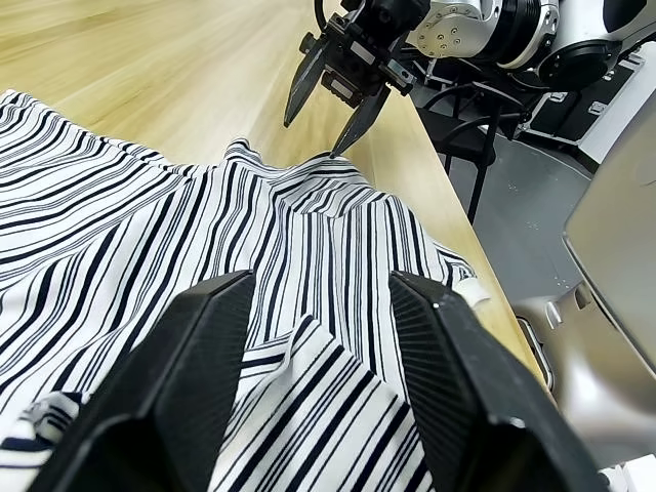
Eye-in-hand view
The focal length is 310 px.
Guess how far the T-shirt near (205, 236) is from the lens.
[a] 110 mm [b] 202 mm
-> [b]
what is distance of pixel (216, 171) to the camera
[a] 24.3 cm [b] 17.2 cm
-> [a]
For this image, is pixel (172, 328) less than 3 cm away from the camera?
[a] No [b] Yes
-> [a]
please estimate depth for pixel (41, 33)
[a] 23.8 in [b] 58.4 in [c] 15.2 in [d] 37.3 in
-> [c]
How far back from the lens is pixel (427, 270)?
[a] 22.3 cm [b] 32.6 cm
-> [a]
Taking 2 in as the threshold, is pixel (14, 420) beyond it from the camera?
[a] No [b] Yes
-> [b]
